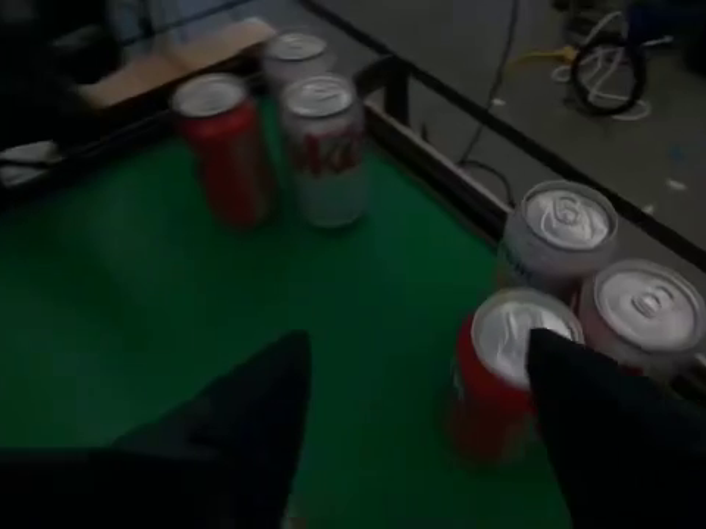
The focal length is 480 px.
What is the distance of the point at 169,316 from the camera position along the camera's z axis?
0.396m

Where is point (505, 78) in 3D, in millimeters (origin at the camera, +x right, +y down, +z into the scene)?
(662, -809, 2060)

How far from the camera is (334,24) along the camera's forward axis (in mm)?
2358

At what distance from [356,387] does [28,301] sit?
0.967 feet

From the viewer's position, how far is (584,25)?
86.30 inches

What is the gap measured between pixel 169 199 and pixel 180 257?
80mm

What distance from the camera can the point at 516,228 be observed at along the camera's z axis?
28.0cm

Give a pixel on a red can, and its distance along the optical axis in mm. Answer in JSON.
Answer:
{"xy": [500, 368], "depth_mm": 230}

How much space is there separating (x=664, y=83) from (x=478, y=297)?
2.154 metres

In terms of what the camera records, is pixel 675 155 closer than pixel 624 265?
No

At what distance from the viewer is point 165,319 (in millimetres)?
394

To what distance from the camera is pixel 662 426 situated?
0.062 metres

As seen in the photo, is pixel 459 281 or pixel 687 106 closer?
pixel 459 281

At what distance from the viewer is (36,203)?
48.3cm

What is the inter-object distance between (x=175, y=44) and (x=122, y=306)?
0.419m

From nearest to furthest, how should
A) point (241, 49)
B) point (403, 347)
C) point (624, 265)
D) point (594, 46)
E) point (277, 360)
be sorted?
1. point (277, 360)
2. point (624, 265)
3. point (403, 347)
4. point (241, 49)
5. point (594, 46)

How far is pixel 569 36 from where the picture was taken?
2.245 m

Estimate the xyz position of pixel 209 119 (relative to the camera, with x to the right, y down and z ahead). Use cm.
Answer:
(-10.8, -10.9, 36.1)
